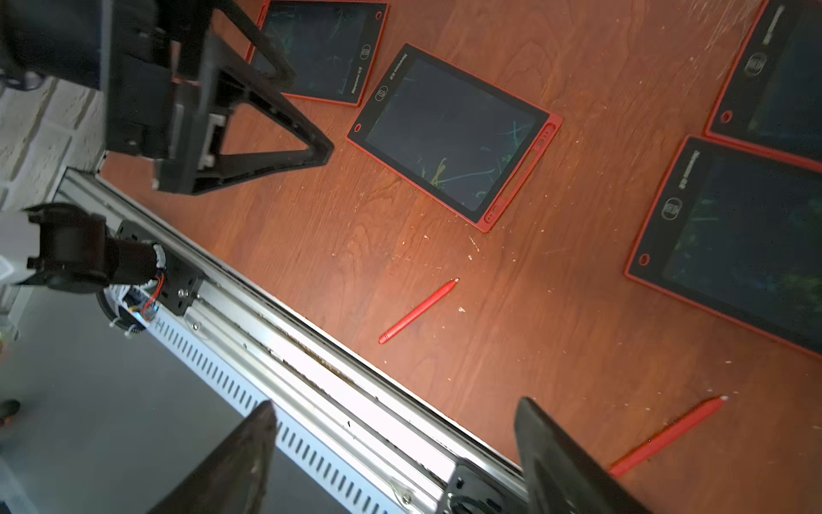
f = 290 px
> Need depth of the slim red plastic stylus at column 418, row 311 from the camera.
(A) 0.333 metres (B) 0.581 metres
(A)
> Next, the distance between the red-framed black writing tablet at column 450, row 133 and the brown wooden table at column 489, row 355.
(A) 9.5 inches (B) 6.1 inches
(A)
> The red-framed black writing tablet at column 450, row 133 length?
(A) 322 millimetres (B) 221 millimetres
(B)
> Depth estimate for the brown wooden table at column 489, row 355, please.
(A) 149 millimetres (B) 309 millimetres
(B)
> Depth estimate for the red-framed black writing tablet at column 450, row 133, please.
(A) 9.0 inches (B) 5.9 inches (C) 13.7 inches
(C)
